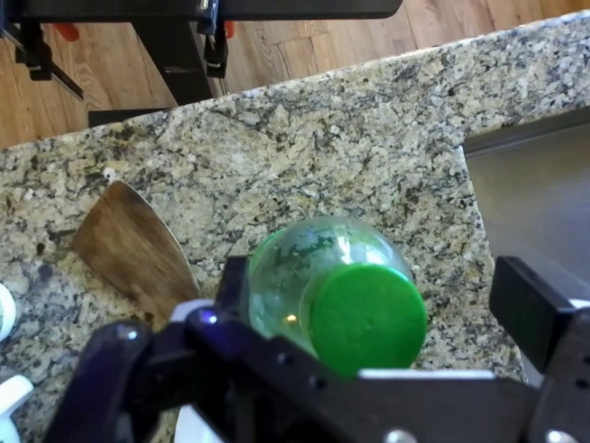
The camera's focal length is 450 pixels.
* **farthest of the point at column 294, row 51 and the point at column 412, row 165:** point at column 294, row 51
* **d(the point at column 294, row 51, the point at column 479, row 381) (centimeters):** 130.5
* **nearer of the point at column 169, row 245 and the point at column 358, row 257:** point at column 358, row 257
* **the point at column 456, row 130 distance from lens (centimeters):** 42.6
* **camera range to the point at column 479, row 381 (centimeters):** 9.6
